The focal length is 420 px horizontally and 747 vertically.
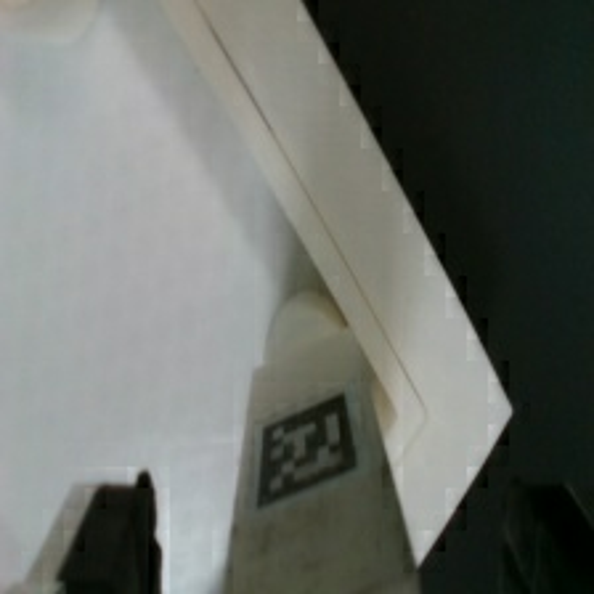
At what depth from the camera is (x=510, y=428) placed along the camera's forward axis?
0.166 metres

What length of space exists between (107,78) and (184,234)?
37 mm

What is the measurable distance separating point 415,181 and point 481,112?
27 millimetres

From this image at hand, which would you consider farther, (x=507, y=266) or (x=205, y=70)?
(x=507, y=266)

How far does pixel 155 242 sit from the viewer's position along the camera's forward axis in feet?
0.479

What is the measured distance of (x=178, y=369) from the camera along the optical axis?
0.152m

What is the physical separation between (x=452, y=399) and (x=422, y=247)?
30mm

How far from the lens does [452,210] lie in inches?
6.05

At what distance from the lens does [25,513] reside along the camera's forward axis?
6.08 inches

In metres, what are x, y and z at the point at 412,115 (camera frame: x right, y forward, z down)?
(0.039, 0.148, -0.035)

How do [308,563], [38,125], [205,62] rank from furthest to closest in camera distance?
[38,125] → [205,62] → [308,563]

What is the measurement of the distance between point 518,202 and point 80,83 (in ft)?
0.507

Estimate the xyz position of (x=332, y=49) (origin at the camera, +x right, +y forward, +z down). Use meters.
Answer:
(0.011, 0.145, -0.047)

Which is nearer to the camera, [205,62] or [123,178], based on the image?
[205,62]

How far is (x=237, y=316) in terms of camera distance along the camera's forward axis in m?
0.151

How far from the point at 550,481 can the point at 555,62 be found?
0.302 feet

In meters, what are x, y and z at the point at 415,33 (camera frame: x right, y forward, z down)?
(0.039, 0.145, -0.050)

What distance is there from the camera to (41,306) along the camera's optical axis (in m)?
0.146

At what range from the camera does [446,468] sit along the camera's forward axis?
0.445 feet

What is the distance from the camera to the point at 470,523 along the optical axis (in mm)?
170

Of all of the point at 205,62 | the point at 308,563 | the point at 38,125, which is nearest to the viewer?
the point at 308,563

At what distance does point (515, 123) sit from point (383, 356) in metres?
0.072

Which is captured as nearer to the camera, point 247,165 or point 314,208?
point 314,208
